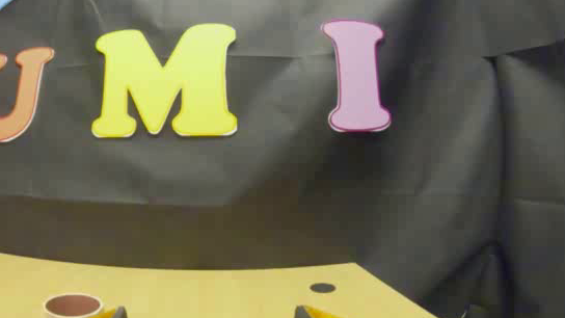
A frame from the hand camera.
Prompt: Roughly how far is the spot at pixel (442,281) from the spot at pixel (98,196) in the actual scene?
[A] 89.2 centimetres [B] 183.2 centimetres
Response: [A] 89.2 centimetres

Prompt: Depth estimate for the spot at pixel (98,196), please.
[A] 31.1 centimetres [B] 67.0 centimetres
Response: [B] 67.0 centimetres

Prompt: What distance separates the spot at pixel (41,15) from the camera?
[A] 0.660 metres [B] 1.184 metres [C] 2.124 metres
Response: [A] 0.660 metres

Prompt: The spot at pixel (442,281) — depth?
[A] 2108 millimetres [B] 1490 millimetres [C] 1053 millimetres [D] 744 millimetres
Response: [D] 744 millimetres

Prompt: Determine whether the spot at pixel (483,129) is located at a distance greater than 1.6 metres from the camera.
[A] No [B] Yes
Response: [A] No

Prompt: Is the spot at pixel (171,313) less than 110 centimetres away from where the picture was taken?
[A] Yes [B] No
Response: [A] Yes

